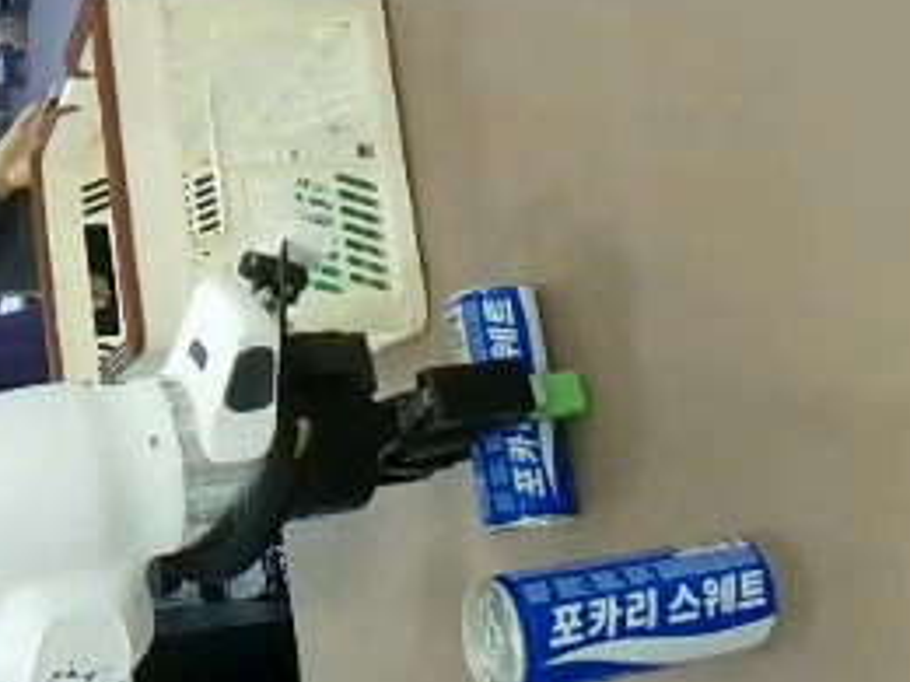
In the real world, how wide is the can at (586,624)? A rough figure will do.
49 mm.
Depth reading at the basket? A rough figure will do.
790 mm.
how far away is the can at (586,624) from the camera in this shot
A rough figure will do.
498 mm.
